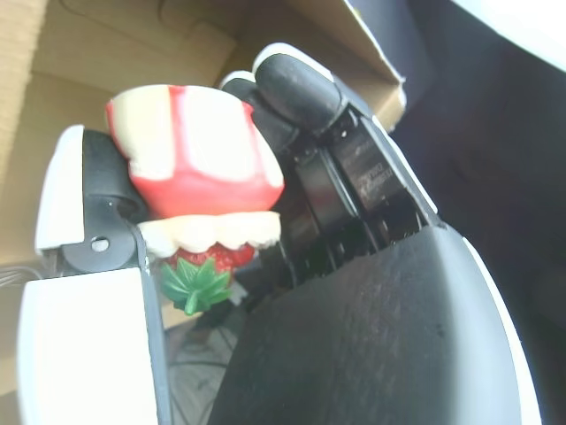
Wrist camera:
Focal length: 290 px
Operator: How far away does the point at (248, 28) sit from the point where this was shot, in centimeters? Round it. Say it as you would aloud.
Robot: Twenty-eight centimetres
